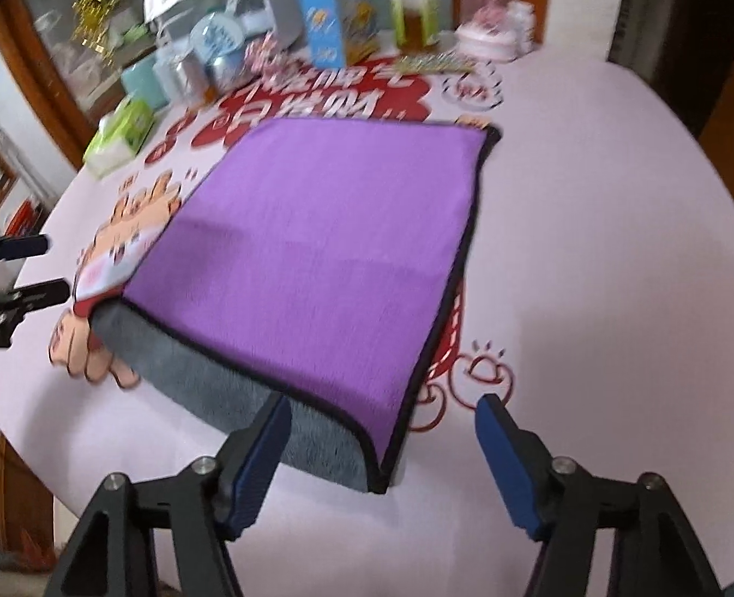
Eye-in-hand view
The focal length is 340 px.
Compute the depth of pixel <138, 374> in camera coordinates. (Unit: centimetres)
22.9 cm.
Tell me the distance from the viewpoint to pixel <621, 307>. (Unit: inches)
8.0 in.
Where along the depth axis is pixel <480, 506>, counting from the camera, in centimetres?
15.9 cm.
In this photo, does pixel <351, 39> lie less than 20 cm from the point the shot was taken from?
No.
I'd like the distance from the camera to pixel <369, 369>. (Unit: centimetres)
20.6 cm.
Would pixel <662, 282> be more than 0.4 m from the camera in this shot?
No.
